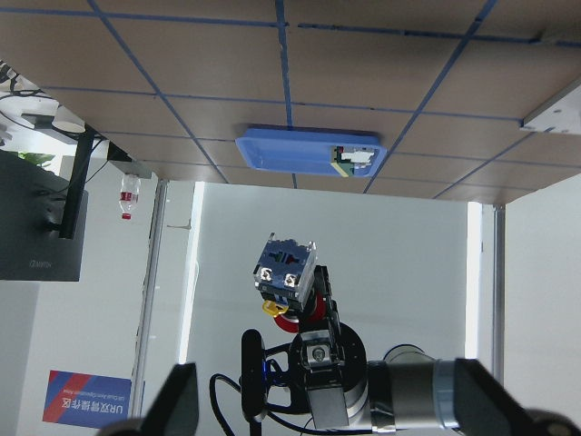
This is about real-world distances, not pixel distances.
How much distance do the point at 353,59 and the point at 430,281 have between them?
218.1cm

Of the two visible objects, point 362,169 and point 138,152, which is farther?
point 138,152

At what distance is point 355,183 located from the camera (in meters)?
1.334

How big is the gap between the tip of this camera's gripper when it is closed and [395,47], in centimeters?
52.2

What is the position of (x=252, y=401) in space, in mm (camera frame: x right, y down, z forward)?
(-41, 188, 434)

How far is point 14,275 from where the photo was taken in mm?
1095

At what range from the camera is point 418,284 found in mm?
2567

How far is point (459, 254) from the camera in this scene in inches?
101.67

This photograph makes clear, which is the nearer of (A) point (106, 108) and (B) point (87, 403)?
(A) point (106, 108)

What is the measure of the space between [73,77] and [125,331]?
2.171m

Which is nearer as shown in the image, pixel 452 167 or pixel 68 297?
pixel 452 167

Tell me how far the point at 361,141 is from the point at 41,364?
8.569ft

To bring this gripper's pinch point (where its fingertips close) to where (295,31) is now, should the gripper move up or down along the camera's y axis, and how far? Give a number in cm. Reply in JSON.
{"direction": "up", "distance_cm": 30.4}

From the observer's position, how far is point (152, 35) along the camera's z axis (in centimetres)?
59.6

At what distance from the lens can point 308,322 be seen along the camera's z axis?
0.376 meters

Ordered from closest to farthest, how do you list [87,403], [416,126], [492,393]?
[492,393] < [416,126] < [87,403]

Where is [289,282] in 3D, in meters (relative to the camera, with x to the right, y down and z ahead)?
(-0.003, 0.052, 0.345)

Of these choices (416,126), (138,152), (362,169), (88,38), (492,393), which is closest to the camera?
(492,393)

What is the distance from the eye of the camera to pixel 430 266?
8.461 ft

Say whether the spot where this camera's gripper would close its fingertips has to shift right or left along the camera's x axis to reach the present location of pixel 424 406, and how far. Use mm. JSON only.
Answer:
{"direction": "right", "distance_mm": 141}

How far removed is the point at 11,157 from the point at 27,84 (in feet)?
0.839

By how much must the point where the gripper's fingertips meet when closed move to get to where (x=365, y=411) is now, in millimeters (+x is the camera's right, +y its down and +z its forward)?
(71, 161, 318)

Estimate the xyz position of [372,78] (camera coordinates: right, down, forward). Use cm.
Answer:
(12.6, -21.9, 66.3)

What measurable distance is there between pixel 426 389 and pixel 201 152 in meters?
0.851

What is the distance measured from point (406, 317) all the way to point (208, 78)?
7.143 ft

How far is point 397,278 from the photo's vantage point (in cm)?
257.7

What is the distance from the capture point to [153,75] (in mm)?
721
